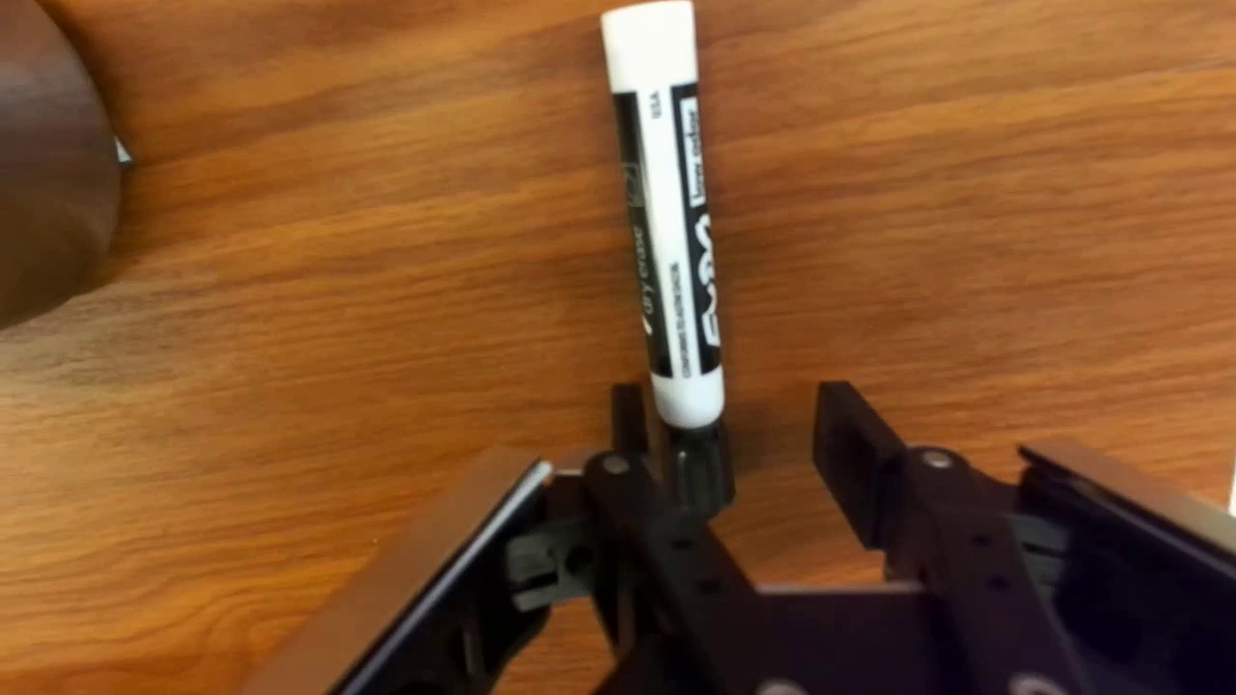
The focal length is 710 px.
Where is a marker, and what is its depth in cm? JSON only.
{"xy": [672, 233], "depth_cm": 16.4}
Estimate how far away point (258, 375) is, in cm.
19.1
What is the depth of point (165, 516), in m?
0.208
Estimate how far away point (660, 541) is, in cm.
9.9
